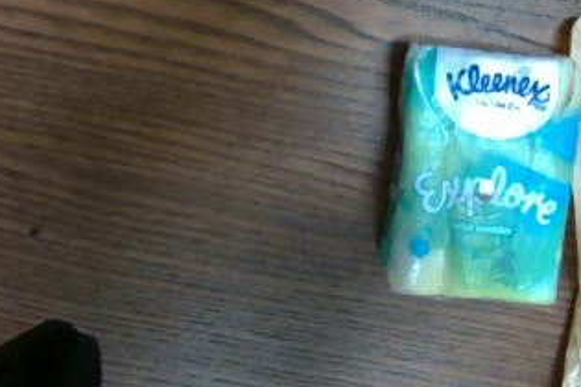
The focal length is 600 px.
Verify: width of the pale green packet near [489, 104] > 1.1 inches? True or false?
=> true
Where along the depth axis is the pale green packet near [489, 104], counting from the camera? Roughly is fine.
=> around 7 inches
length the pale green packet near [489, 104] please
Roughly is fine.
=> around 3 inches
